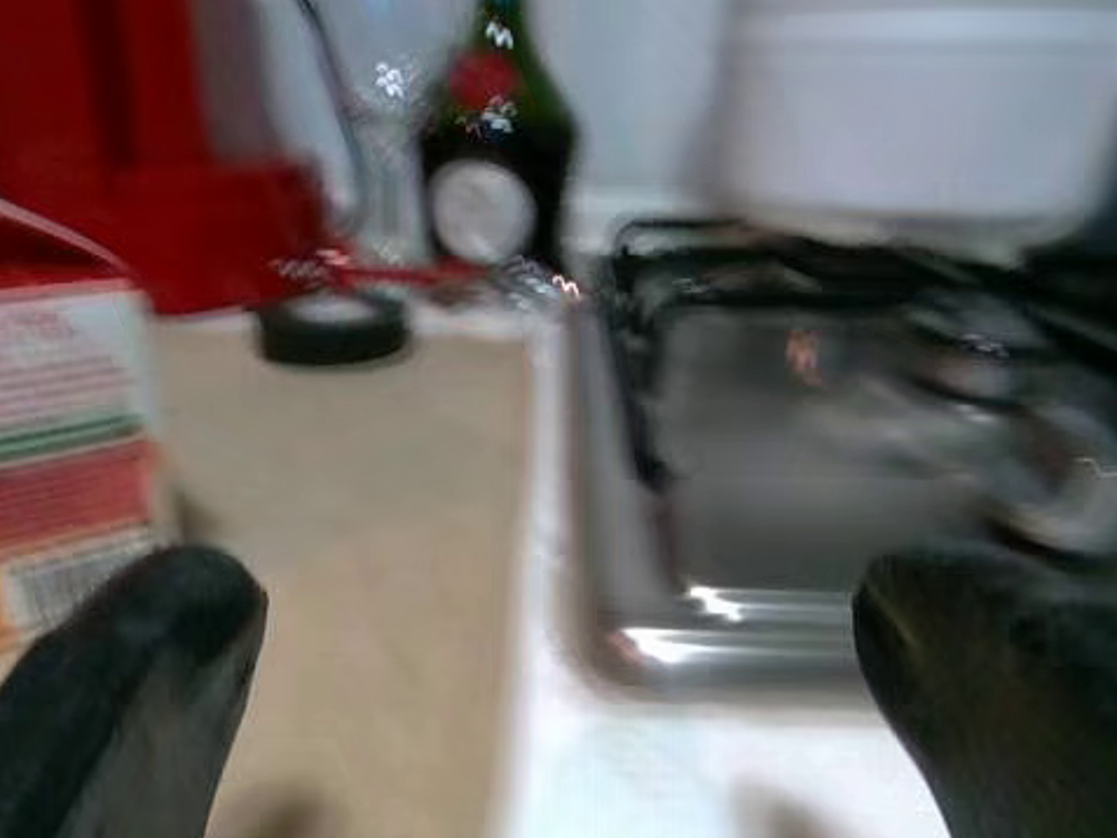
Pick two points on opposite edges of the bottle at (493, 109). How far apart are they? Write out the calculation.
Real span ≈ 7.9 cm
Opposite edges: (433, 102), (573, 119)
Span in the image = √((573 − 433)² + (119 − 102)²) = 141 px
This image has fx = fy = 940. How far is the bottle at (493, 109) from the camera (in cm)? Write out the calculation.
Depth = focal length × real span / span in the image = 940 × 7.9 / 141 = 52.7 cm
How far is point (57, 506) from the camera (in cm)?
18.5
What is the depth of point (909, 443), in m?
0.28
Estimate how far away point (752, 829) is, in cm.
15.2
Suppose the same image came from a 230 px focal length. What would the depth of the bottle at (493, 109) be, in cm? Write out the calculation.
Depth = focal length × real span / span in the image = 230 × 7.9 / 141 = 12.9 cm
